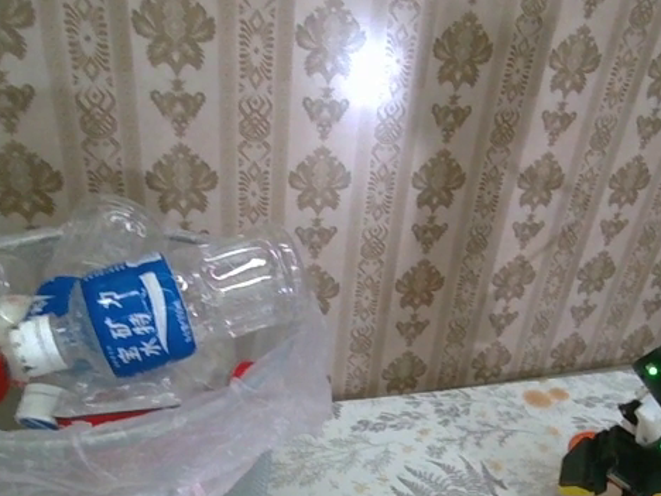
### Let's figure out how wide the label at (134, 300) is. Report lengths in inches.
Roughly 1.8 in.

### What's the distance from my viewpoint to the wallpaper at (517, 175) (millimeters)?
Roughly 661 mm.

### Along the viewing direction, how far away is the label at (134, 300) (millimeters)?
Roughly 289 mm.

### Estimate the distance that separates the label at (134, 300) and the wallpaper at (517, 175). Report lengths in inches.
Roughly 20.3 in.

